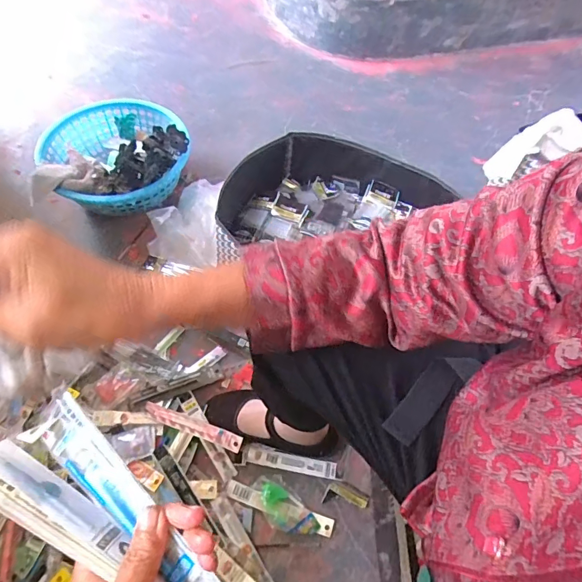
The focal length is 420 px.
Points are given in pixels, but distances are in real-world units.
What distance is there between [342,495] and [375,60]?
4.117 ft

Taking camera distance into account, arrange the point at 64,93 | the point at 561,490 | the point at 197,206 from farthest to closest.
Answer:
the point at 64,93 > the point at 197,206 > the point at 561,490

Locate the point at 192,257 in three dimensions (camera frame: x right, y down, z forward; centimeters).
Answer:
(-20.7, -7.0, 88.0)

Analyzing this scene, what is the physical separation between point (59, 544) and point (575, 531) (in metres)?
0.26

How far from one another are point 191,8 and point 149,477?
4.938ft

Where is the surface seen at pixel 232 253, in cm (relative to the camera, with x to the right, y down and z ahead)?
(-10.6, -6.8, 76.1)

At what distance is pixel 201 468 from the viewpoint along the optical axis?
701 mm

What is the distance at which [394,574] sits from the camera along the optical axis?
0.53 meters

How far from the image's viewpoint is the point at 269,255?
0.29 meters

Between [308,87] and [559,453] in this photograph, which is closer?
[559,453]

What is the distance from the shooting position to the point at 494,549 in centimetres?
20.9

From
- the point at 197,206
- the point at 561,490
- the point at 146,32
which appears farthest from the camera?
the point at 146,32

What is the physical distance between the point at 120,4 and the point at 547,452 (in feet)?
5.81

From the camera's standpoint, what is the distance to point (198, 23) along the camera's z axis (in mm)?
1432

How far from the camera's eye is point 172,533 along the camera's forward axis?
25.4cm

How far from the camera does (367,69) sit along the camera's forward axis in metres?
1.34

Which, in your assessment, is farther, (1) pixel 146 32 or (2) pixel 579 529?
(1) pixel 146 32

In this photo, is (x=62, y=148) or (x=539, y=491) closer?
(x=539, y=491)

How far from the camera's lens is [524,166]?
903 millimetres

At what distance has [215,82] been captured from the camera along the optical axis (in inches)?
49.54

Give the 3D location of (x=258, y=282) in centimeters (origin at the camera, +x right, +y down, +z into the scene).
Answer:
(-2.2, -0.6, 28.0)

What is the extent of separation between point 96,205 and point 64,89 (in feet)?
1.90

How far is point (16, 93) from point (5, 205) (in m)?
0.44
